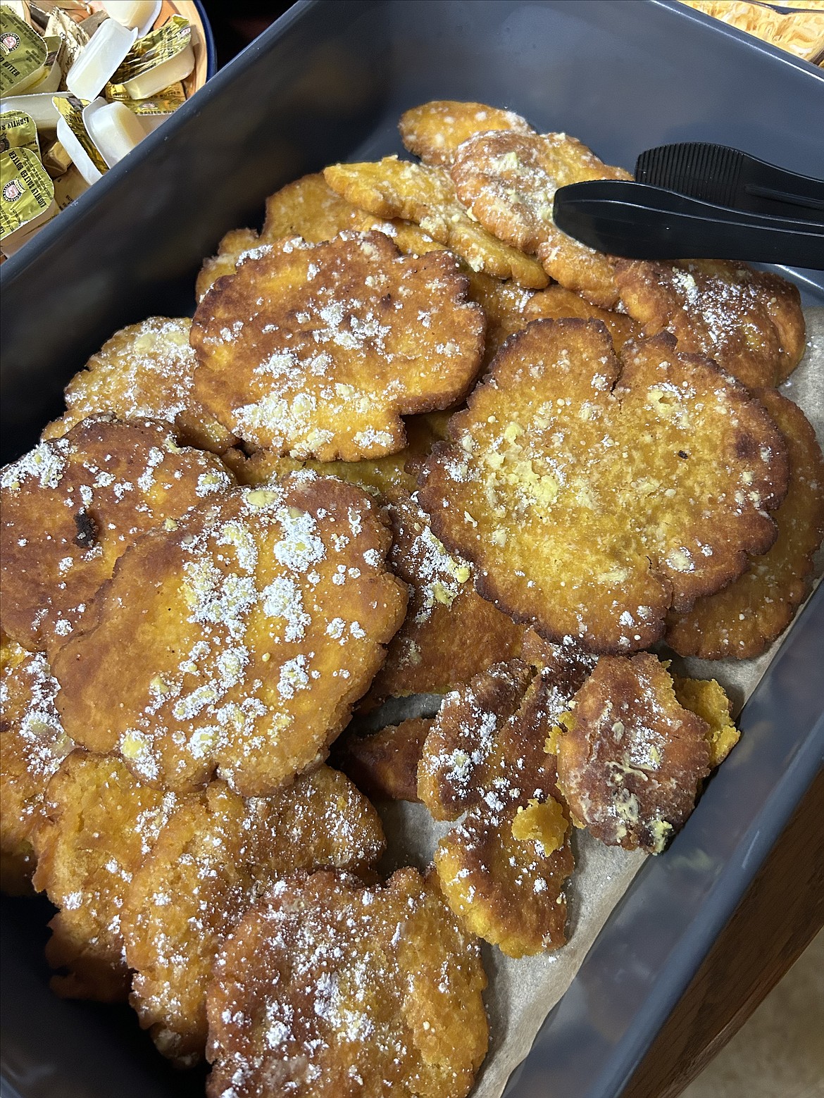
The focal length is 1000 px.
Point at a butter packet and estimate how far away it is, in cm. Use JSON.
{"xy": [78, 137], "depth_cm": 41.3}
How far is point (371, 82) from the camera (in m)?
0.416
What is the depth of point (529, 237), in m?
0.357
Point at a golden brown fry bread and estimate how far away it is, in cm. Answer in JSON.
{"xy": [603, 484], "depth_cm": 32.4}
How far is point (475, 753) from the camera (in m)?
0.317
